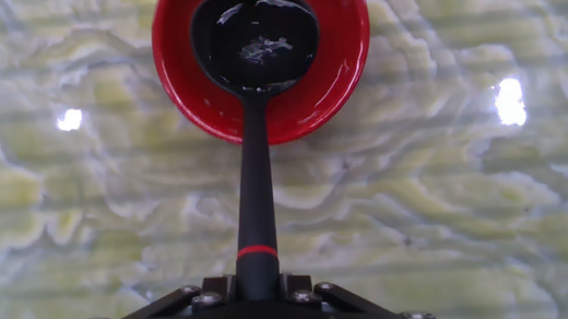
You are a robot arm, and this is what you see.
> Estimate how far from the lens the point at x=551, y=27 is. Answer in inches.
~15.8 in
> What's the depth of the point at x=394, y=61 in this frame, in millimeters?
~412 mm
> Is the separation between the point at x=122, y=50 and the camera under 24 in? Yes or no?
yes
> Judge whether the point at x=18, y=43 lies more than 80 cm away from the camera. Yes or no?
no
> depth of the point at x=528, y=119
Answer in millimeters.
~408 mm
